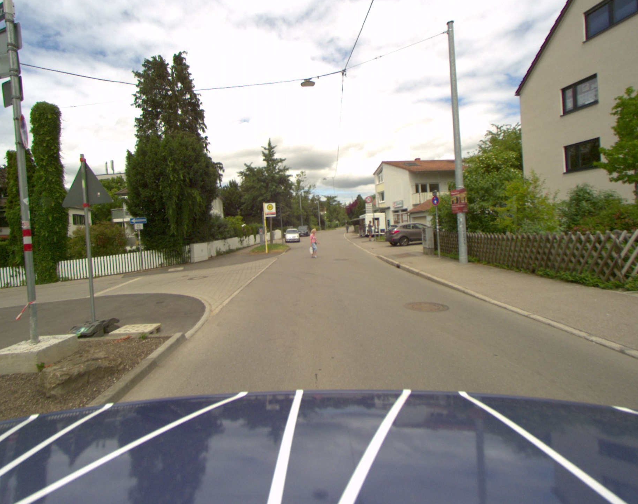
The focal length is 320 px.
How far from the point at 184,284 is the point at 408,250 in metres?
13.6

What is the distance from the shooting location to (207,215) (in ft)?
64.6

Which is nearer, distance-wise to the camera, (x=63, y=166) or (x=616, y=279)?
(x=616, y=279)

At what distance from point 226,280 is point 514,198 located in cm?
1000

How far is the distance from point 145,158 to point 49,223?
559cm

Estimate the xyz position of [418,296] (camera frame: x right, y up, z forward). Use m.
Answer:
(2.46, -1.11, 8.22)

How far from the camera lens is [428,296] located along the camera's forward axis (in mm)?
8249

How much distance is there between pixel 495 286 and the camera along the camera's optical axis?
8459mm

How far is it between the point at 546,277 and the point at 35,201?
21.1 meters

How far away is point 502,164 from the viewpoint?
25.9m

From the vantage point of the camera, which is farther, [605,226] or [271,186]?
[271,186]

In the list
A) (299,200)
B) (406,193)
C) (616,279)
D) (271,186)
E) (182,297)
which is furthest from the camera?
(299,200)

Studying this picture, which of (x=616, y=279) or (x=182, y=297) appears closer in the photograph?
(x=616, y=279)

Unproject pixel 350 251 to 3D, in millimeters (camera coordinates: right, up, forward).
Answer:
(2159, 86, 22968)

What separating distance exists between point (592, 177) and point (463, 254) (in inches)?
335

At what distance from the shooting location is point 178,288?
36.0 feet

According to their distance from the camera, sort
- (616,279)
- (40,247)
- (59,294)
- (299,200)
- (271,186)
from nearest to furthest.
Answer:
(616,279) < (59,294) < (40,247) < (271,186) < (299,200)

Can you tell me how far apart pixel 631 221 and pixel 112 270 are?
20.0m

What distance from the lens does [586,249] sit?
23.1 feet

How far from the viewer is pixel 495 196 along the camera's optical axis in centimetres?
1166

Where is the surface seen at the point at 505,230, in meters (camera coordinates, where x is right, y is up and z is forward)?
(5.88, 0.70, 10.44)

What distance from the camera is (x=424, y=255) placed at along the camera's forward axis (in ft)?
50.8

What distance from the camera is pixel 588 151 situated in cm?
1831
